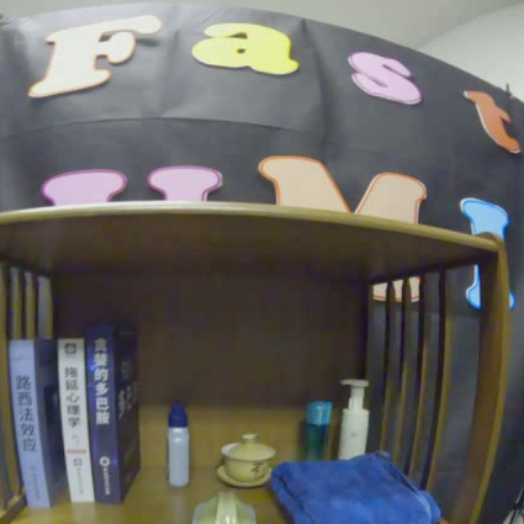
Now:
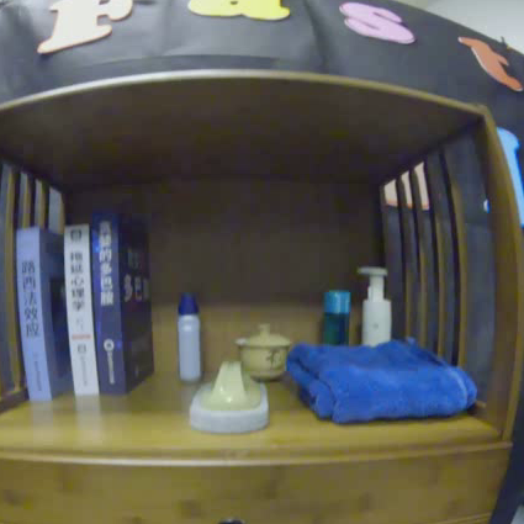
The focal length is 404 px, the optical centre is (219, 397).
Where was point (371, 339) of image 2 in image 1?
[348, 450]
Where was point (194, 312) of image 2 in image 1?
[183, 424]
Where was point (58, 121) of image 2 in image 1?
[55, 233]
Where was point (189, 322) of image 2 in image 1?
[179, 434]
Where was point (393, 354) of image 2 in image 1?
[369, 472]
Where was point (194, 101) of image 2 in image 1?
[202, 227]
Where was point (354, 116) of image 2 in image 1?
[362, 244]
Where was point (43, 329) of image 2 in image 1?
[40, 443]
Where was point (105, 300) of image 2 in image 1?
[101, 419]
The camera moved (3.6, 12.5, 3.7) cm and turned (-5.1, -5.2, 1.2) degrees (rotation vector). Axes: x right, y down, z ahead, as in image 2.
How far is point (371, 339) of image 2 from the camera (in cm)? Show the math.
Match in image 1: (348, 450)
Lens distortion: too large to triangulate
Depth ≈ 57.0 cm
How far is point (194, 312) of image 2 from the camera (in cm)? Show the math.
Match in image 1: (183, 424)
Lens distortion: too large to triangulate
Depth ≈ 55.6 cm
